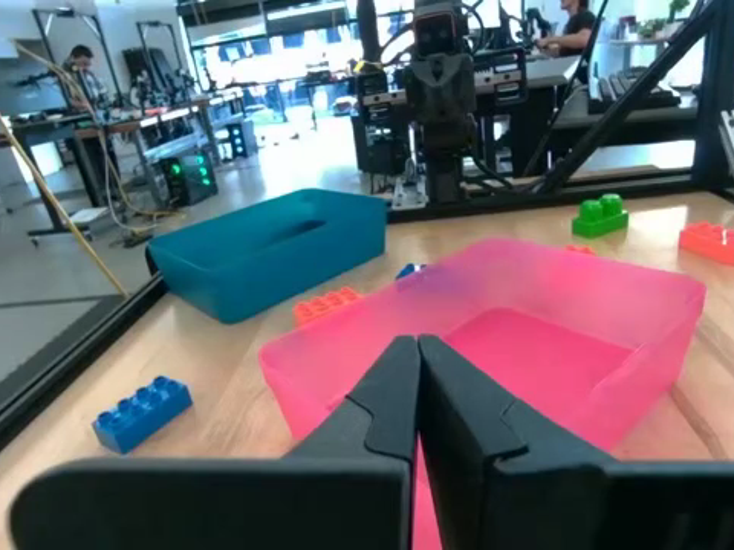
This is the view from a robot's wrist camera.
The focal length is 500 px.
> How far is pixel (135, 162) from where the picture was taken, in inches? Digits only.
184.4
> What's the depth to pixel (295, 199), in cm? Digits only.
71.8
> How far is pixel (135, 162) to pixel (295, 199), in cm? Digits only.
458.3
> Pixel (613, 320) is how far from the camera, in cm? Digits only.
38.2
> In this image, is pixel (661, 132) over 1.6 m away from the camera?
no
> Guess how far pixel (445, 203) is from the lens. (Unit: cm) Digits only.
73.1
